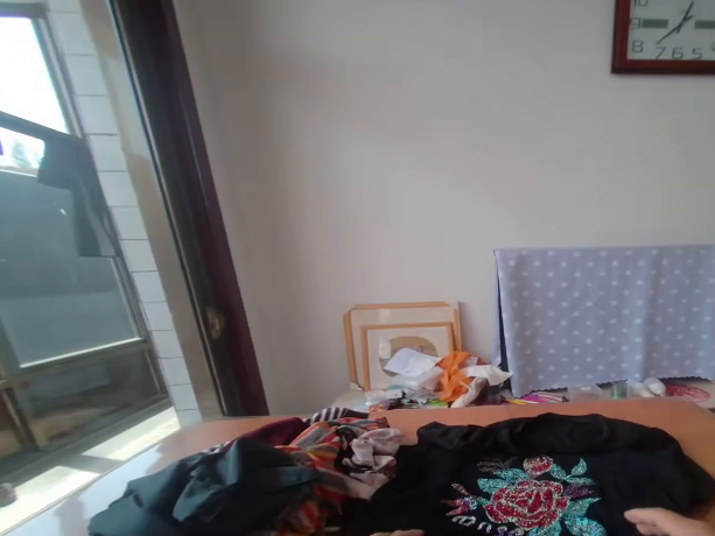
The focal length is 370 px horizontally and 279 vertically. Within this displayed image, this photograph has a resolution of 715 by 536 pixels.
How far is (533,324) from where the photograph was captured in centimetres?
125.6

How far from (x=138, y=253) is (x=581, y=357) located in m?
1.68

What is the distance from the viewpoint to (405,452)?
626 mm

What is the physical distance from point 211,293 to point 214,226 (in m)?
0.30

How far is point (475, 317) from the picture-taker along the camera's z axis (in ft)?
4.84

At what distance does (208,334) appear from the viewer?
150.1cm

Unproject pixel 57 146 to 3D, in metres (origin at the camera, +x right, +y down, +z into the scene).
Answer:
(-1.256, -0.676, 2.439)

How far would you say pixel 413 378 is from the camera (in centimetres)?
139.5

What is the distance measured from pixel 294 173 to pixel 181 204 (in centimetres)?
38.5

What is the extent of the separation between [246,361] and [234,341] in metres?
0.13

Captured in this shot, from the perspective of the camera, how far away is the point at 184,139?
1.50 m

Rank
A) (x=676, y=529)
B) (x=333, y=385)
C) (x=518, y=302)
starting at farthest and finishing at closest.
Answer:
(x=333, y=385) → (x=518, y=302) → (x=676, y=529)

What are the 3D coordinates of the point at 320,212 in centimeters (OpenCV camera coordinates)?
(-10.9, -26.2, 161.2)

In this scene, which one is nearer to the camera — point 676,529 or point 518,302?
point 676,529

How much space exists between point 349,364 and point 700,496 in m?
1.47

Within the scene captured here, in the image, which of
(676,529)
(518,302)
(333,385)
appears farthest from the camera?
(333,385)

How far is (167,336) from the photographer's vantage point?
165.2cm

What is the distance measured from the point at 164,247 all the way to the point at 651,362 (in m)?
1.85

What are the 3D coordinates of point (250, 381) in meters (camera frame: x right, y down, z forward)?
(-0.424, 0.635, 1.687)

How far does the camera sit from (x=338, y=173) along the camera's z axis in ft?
5.04

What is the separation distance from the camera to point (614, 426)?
1.762ft
